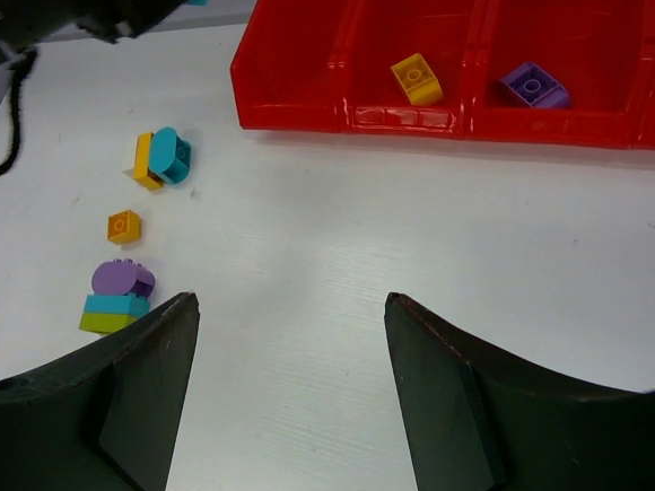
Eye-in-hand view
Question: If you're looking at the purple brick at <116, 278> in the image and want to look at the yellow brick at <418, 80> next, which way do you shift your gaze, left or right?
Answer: right

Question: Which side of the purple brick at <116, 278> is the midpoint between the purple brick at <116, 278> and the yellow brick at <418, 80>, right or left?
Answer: right

